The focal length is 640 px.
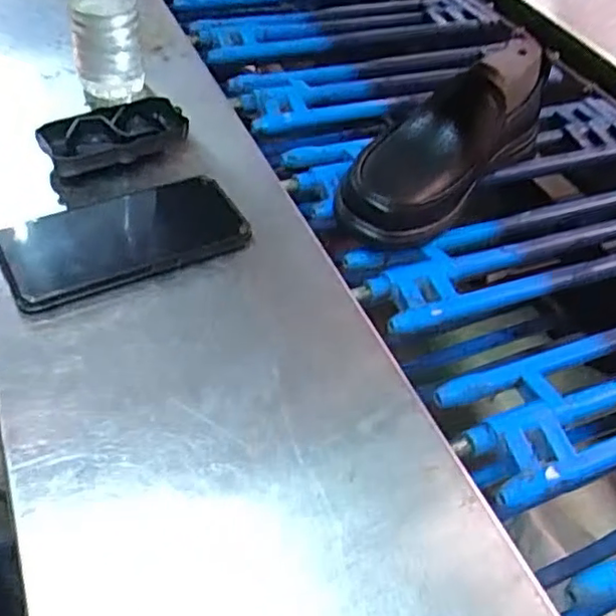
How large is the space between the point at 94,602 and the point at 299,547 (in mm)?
102

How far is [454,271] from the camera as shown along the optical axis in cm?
53.2

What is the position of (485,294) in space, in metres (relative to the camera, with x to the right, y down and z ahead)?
(0.141, -0.010, 0.512)

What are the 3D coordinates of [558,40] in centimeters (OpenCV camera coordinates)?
(33.6, -35.9, 86.9)

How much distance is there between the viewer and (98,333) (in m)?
0.402

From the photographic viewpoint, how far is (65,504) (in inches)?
12.91

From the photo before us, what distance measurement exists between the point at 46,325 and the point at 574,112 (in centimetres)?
62.6

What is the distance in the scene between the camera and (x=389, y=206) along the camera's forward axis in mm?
509

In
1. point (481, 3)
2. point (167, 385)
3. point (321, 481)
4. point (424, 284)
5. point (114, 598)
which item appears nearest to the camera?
point (114, 598)

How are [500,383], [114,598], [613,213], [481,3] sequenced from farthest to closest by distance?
1. [481,3]
2. [613,213]
3. [500,383]
4. [114,598]

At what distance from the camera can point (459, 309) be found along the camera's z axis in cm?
50.2

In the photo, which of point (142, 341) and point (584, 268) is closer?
point (142, 341)

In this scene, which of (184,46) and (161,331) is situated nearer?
(161,331)

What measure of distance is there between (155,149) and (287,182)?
0.416 ft

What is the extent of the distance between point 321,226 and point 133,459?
0.993 feet

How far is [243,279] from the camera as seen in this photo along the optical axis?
0.444 metres

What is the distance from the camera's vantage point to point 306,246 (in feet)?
1.528

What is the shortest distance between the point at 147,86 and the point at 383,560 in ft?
1.584

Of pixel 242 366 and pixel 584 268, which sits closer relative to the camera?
pixel 242 366

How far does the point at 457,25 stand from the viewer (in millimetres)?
905

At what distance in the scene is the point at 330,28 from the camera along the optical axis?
84.5cm

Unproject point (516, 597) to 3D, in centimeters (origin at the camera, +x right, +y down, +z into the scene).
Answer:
(10.4, 14.4, 31.9)

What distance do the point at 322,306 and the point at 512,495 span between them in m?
0.169
